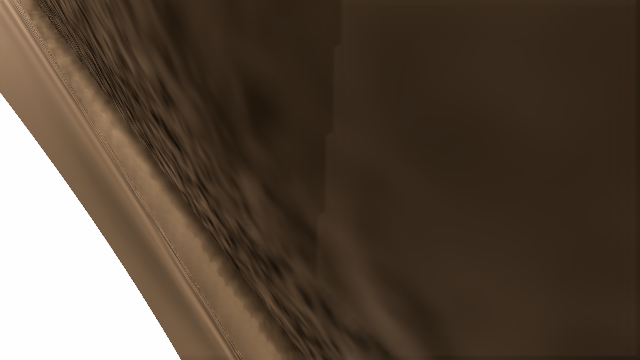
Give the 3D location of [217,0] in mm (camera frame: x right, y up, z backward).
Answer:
(-54, 94, -157)

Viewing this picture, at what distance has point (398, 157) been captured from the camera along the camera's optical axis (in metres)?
0.11

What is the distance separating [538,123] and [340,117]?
2.80 inches

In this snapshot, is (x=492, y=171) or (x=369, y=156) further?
(x=369, y=156)

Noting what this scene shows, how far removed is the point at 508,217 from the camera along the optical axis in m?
0.09

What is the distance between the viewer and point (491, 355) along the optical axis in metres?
0.12

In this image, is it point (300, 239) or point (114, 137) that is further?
point (114, 137)

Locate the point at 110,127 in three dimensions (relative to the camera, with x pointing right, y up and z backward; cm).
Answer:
(-71.4, 17.9, -102.3)

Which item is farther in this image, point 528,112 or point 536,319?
point 536,319

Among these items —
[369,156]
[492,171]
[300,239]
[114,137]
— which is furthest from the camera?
[114,137]

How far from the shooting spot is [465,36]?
0.241 feet

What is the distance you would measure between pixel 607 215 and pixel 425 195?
49 mm

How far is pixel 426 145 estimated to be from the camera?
0.323ft

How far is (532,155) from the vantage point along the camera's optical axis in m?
0.07

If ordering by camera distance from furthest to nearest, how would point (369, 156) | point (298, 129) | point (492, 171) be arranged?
point (298, 129)
point (369, 156)
point (492, 171)

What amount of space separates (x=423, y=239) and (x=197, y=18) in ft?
0.60

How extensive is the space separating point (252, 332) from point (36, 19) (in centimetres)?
244.5

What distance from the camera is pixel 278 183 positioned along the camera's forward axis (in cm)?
21.7

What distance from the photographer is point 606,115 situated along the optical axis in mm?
60

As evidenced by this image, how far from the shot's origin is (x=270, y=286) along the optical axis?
44.2 centimetres

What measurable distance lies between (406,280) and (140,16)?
321 millimetres

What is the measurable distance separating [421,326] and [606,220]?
0.370 feet

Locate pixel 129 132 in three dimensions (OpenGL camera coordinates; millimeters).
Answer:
(-635, 158, -1001)
